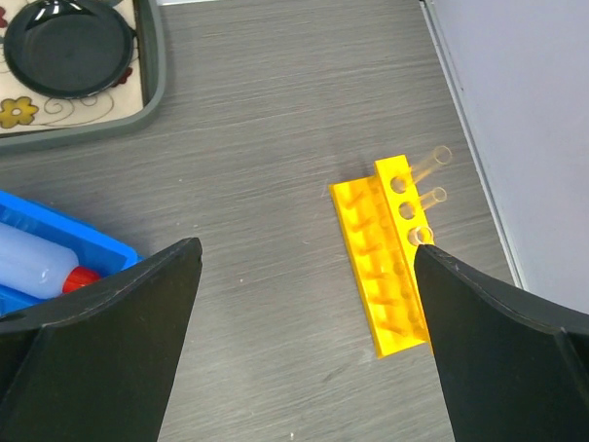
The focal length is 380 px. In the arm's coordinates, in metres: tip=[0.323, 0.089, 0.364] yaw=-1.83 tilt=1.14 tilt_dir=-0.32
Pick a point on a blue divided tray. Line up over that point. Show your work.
Blue divided tray: pixel (46, 218)
Spot straight below the gripper: (274, 293)
Error right in the picture ~ -0.237 m
Error up in the picture ~ 0.066 m
Picture right, in the arm's axes = (cos(yaw), sin(yaw)) = (cos(-1.83), sin(-1.83)) = (-0.256, -0.967)
Picture up, in the arm's axes = (-sin(yaw), cos(yaw)) = (0.967, -0.256)
Move = error right * picture right + error up * picture up = -0.237 * (-0.256, -0.967) + 0.066 * (0.967, -0.256) = (0.124, 0.212) m
Goal = tip + move = (0.323, 0.089) + (0.124, 0.212) = (0.447, 0.301) m
Distance to move = sqrt(0.124**2 + 0.212**2) = 0.246 m
Already lined up (within 0.02 m)? 0.246 >= 0.02, so no
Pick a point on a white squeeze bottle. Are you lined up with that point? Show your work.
White squeeze bottle: pixel (42, 269)
Spot straight below the gripper: (274, 293)
Error right in the picture ~ -0.247 m
Error up in the picture ~ 0.017 m
Picture right, in the arm's axes = (cos(yaw), sin(yaw)) = (cos(-1.83), sin(-1.83)) = (-0.256, -0.967)
Picture up, in the arm's axes = (-sin(yaw), cos(yaw)) = (0.967, -0.256)
Move = error right * picture right + error up * picture up = -0.247 * (-0.256, -0.967) + 0.017 * (0.967, -0.256) = (0.080, 0.234) m
Goal = tip + move = (0.323, 0.089) + (0.080, 0.234) = (0.403, 0.323) m
Distance to move = sqrt(0.080**2 + 0.234**2) = 0.247 m
Lined up (within 0.02 m)? 0.247 >= 0.02, so no
